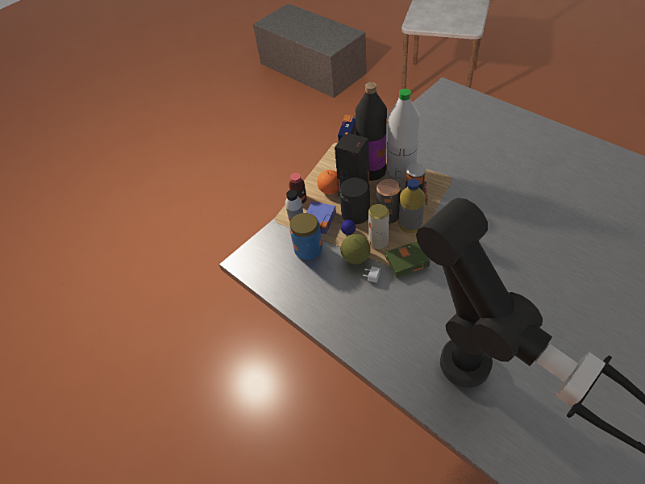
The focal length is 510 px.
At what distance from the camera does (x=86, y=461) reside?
1.948m

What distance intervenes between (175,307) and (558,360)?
6.015 feet

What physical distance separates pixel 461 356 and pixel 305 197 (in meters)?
0.678

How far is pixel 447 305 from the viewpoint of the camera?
128.4cm

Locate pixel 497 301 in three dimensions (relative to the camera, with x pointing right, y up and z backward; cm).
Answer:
(30.4, -10.3, -89.2)

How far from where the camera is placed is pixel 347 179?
4.692 ft

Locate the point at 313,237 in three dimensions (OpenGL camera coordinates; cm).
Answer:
(-2.4, 1.2, -134.3)

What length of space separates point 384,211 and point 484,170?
0.443m

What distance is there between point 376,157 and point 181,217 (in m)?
1.508

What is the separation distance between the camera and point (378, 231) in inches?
53.09

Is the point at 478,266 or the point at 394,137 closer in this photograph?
the point at 478,266

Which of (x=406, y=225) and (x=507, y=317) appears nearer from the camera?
(x=507, y=317)

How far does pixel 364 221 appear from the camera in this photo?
1.467 m

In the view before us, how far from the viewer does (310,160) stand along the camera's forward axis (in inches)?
114.11

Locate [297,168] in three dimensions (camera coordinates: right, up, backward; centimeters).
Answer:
(-14.2, 40.9, -286.6)

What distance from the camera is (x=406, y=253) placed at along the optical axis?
1.362 meters

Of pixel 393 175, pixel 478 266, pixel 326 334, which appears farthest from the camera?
pixel 393 175

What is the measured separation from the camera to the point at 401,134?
1.391 metres

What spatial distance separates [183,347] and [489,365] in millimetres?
1467

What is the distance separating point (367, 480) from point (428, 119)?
1.282 m

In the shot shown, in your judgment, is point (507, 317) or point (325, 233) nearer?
point (507, 317)

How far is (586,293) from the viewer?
1.272 metres

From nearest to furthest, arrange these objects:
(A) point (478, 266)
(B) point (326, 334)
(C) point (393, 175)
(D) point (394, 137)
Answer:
(A) point (478, 266) < (B) point (326, 334) < (D) point (394, 137) < (C) point (393, 175)
